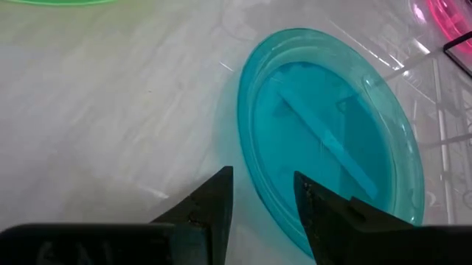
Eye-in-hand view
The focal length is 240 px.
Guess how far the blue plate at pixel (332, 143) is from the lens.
15.3 cm

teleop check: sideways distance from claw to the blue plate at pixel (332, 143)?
5.1 cm to the right

